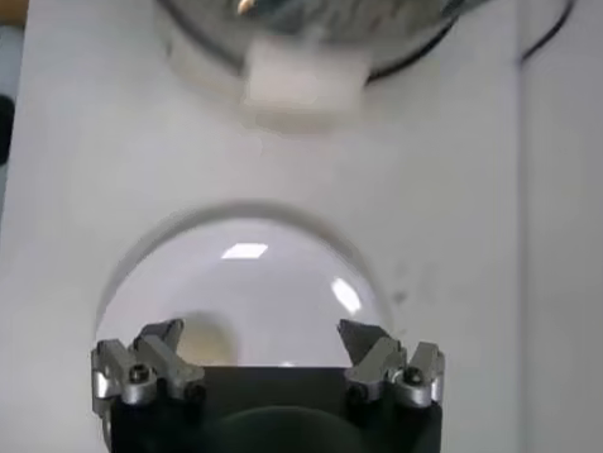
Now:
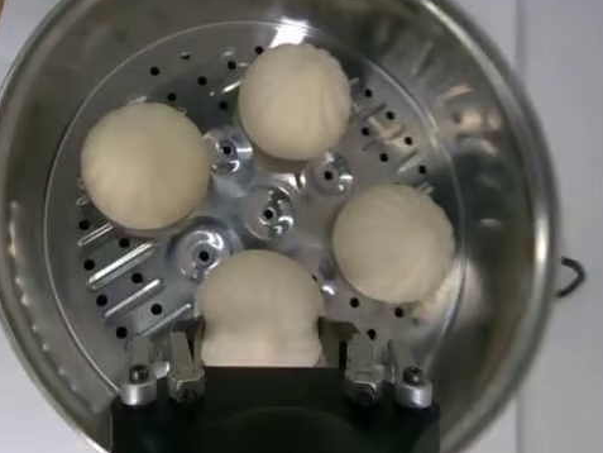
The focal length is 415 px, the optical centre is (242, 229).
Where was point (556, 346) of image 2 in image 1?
[556, 100]
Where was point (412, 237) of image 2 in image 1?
out of view
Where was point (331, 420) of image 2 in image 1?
on the gripper
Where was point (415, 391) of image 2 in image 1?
on the gripper
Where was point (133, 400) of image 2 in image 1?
on the gripper
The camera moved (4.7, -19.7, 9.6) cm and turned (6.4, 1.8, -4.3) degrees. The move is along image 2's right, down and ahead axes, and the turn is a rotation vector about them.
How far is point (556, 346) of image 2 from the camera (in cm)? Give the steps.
In image 1: (556, 100)
Lens distortion: small
Corrected for the turn = (556, 100) rotated by (-6.4, -1.8, 4.3) degrees = (535, 174)
Disparity in y = 174 - 346 = -172 px
Pixels from centre = 174 - 229 = -55 px
Depth = (focal length × move down - pixels from centre × move ahead) / disparity = (415 × (-19.7) - (-55) × 9.6) / (-172) = (-8175.5 - (-528)) / (-172) = -7647.5 / (-172) = 44.5 cm
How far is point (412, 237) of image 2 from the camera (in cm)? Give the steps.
In image 1: out of view, so can't triangulate
Estimated depth ≈ 23.2 cm
